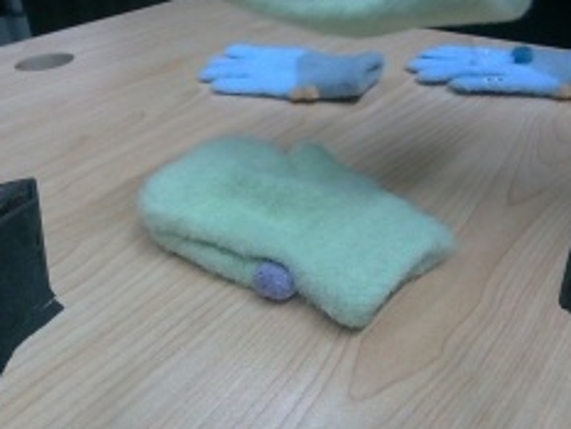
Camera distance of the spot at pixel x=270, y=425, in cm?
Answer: Roughly 15.2 cm.
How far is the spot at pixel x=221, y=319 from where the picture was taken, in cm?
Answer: Around 18.5 cm.
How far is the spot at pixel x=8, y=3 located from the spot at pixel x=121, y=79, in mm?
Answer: Roughly 1402 mm in a straight line.
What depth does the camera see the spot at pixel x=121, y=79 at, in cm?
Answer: About 39.7 cm.
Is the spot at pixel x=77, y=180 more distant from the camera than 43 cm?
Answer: No.
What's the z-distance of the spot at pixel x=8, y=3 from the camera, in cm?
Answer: The spot at pixel x=8, y=3 sits about 149.7 cm away.
